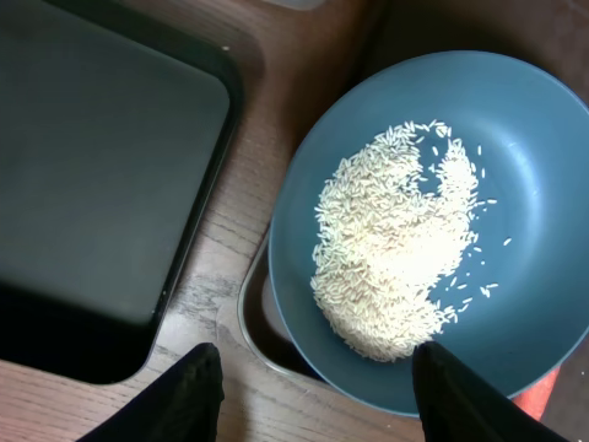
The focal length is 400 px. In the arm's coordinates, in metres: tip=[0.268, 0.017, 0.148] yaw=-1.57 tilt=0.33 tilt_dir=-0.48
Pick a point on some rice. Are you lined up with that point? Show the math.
Rice: at (395, 235)
Where the gripper would land: (282, 251)
Offset right in the picture ≈ 0.073 m
Offset up in the picture ≈ 0.001 m
Picture right, in the arm's axes = (cos(yaw), sin(yaw)) = (cos(-1.57), sin(-1.57)) = (0.001, -1.000)
Picture up, in the arm's axes = (-sin(yaw), cos(yaw)) = (1.000, 0.001)
Move = offset right × picture right + offset up × picture up = 0.073 × (0.001, -1.000) + 0.001 × (1.000, 0.001) = (0.001, -0.073) m
Goal = tip + move = (0.268, 0.017) + (0.001, -0.073) = (0.269, -0.056) m
Distance to move = √(0.001² + (-0.073)²) = 0.073 m
Lined up (within 0.02 m)? 0.073 ≥ 0.02, so no
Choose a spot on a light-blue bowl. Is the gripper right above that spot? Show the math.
Light-blue bowl: at (509, 109)
Where the gripper would land: (282, 251)
Offset right in the picture ≈ 0.131 m
Offset up in the picture ≈ 0.076 m
Picture right, in the arm's axes = (cos(yaw), sin(yaw)) = (cos(-1.57), sin(-1.57)) = (0.001, -1.000)
Picture up, in the arm's axes = (-sin(yaw), cos(yaw)) = (1.000, 0.001)
Move = offset right × picture right + offset up × picture up = 0.131 × (0.001, -1.000) + 0.076 × (1.000, 0.001) = (0.076, -0.131) m
Goal = tip + move = (0.268, 0.017) + (0.076, -0.131) = (0.344, -0.114) m
Distance to move = √(0.076² + (-0.131)²) = 0.151 m
Lined up (within 0.02 m)? 0.151 ≥ 0.02, so no
